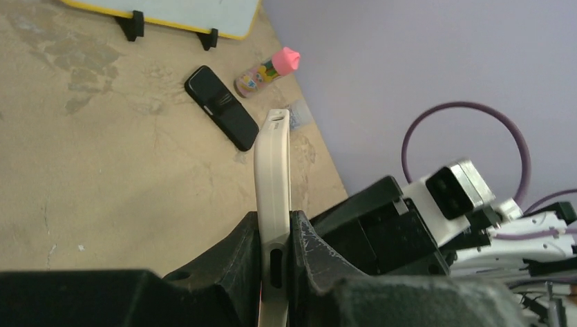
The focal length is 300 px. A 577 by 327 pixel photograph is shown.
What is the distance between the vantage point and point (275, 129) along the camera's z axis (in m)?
0.115

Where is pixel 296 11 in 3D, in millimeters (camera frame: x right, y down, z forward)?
(20, -399, 779)

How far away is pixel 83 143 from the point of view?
0.313m

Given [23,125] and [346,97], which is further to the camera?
[346,97]

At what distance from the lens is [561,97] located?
0.578 meters

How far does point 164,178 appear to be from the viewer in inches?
14.85

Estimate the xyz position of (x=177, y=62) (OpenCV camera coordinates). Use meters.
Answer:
(-0.171, -0.156, 0.461)

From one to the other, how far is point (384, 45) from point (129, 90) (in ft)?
1.876

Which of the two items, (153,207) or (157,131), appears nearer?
(153,207)

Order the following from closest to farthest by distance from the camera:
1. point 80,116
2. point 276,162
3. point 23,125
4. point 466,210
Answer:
point 276,162 → point 466,210 → point 23,125 → point 80,116

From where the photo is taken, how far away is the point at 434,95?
2.238ft

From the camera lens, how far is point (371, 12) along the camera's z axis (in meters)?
0.698

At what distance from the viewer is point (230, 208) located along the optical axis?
1.484 ft

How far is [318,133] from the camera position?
31.62 inches

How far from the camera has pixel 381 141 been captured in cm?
77.2

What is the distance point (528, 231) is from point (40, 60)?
2.051 feet

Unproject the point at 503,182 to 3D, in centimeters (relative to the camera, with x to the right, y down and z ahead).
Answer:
(49.2, 4.3, 66.5)

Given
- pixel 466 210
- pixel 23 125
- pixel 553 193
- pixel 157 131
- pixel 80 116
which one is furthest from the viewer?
pixel 553 193

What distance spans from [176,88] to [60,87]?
0.153m

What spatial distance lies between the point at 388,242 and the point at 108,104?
0.341 metres

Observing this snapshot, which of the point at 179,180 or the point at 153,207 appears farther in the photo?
the point at 179,180

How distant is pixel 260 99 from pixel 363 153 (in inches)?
13.12

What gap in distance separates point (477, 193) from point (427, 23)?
0.562 metres
